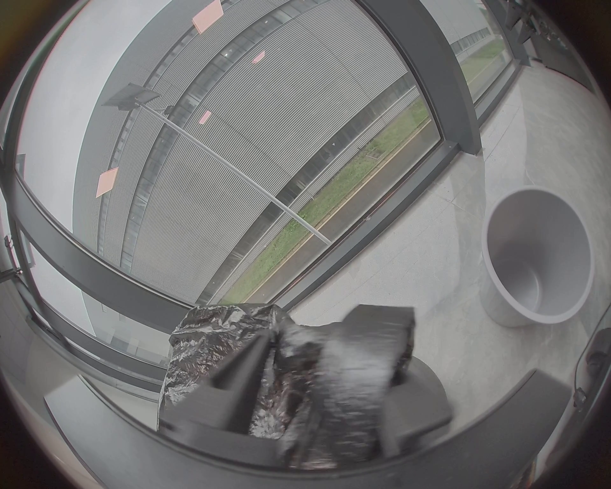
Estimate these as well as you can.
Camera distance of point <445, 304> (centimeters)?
34.8 cm
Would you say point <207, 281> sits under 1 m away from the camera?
Yes
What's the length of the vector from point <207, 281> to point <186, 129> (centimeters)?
59.7 cm
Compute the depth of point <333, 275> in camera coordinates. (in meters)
0.689 m
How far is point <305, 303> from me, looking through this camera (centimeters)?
72.4 cm
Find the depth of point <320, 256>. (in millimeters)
724 mm
